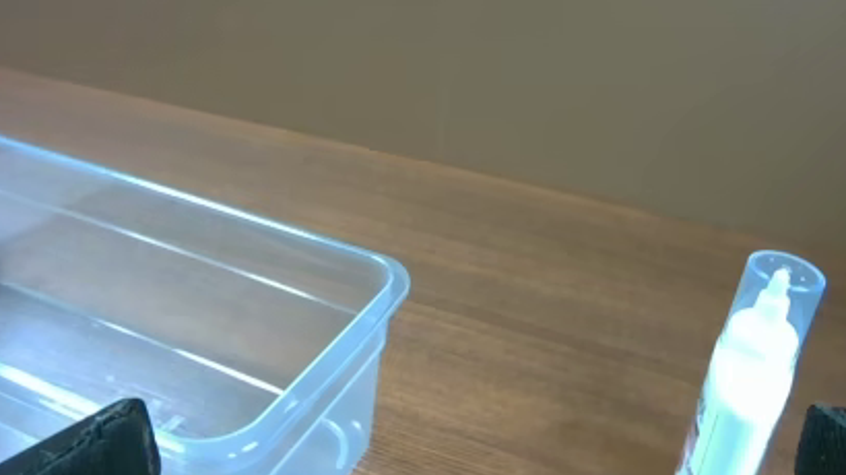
To be in line with the container at pixel (58, 288), the fingertips should slide 263 millimetres to the left.
